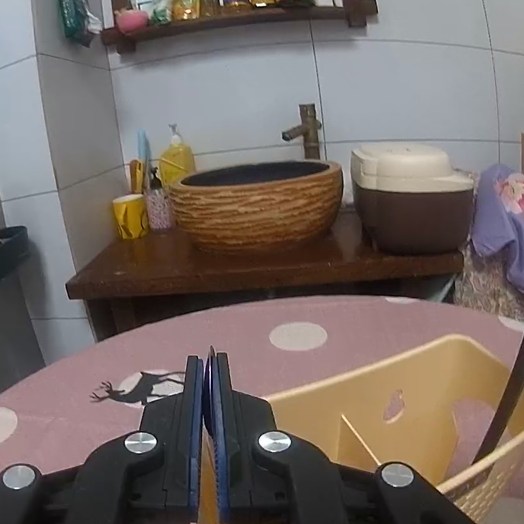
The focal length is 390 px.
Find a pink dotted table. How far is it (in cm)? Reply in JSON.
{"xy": [79, 400], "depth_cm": 40.3}
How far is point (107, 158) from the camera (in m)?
1.029
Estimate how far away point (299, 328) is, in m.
0.492
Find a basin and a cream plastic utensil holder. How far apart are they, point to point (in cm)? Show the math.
Basin: at (258, 208), depth ≈ 70.1 cm
Cream plastic utensil holder: at (399, 413), depth ≈ 16.7 cm
Offset in the image plane ≈ 17.6 cm
Depth offset = 70.1 − 16.7 = 53.4 cm
Distance = √(offset in the image plane² + depth offset²) = √(17.6² + 53.4²) = 56.2 cm
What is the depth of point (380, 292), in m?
0.720
